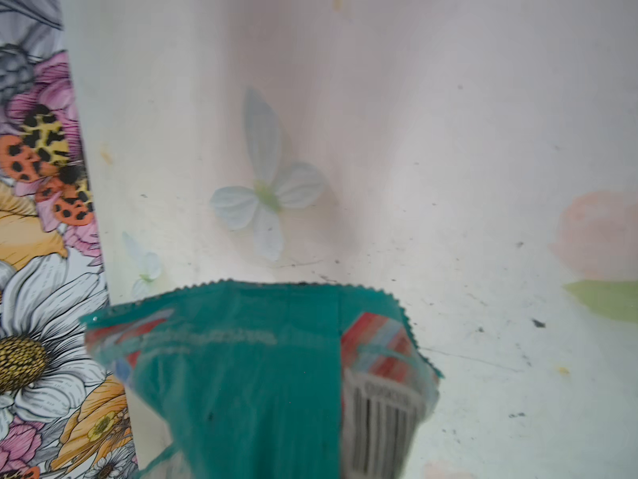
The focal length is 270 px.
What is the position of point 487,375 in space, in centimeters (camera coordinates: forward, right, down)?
(16.6, 10.0, 7.7)

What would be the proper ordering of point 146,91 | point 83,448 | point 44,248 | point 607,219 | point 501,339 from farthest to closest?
point 83,448, point 44,248, point 146,91, point 501,339, point 607,219

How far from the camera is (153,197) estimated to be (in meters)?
0.278

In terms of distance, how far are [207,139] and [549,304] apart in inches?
9.70

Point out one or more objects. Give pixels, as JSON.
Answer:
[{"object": "teal snack packet", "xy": [253, 373]}]

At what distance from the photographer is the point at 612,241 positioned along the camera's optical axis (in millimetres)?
128

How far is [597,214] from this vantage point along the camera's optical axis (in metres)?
0.128

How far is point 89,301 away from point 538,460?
0.592 meters

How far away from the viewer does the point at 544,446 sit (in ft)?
0.533

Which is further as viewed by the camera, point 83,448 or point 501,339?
point 83,448

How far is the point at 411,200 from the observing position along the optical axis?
15.8 centimetres

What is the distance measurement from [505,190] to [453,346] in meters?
0.090

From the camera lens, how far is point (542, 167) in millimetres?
132

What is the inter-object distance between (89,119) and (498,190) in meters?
0.401

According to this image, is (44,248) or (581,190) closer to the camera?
(581,190)

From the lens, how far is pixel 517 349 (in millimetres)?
155

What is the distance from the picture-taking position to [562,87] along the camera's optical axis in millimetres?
123

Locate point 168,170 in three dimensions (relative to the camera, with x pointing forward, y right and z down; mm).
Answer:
(254, -149, -62)
